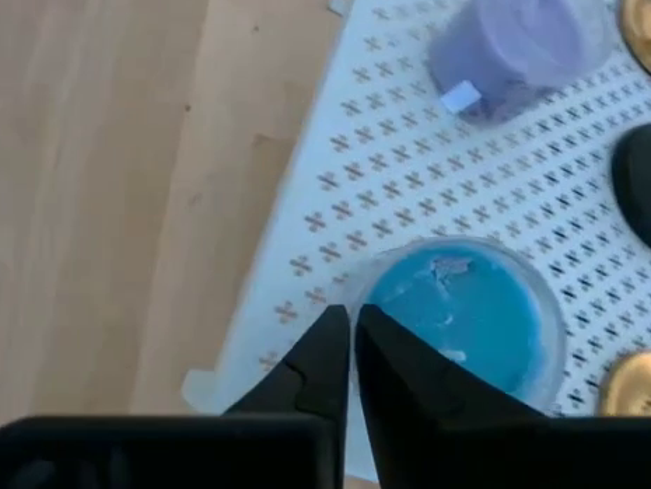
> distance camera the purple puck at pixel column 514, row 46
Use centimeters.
15.8
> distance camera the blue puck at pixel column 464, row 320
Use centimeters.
11.4
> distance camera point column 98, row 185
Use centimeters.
25.6
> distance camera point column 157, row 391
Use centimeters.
24.4
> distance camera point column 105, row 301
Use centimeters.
24.4
